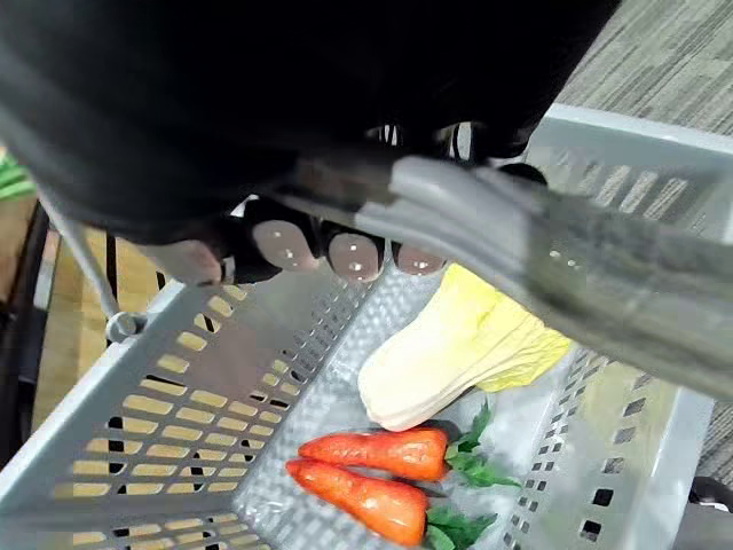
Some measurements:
Measure the straight-line distance from the spot at <590, 319> to the pale yellow cabbage at <457, 345>. No need to be exact.
Answer:
230 millimeters
What's the camera's distance to the pale yellow cabbage at <457, 345>? No need to be exact.
Answer:
285 millimeters
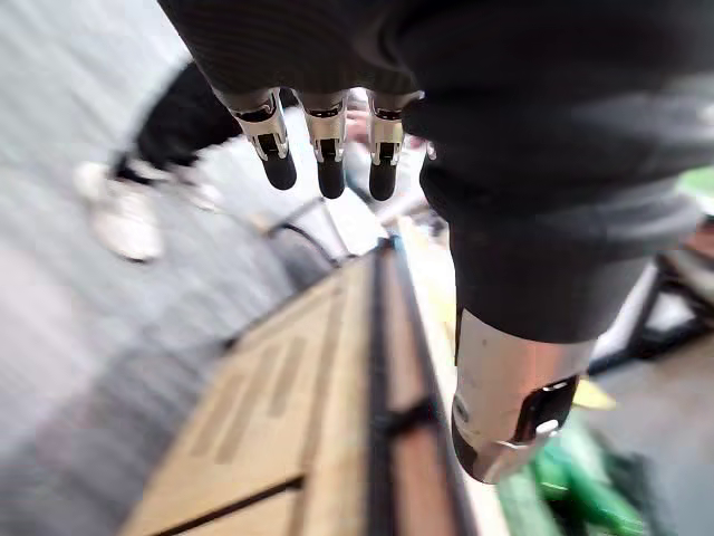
Measure the straight-line distance from the spot at <306, 25> to the spot at <669, 50>. No need to be exact.
Answer:
59 millimeters
What's the camera's distance to the spot at <450, 160>? No need to be exact.
Answer:
57 millimeters
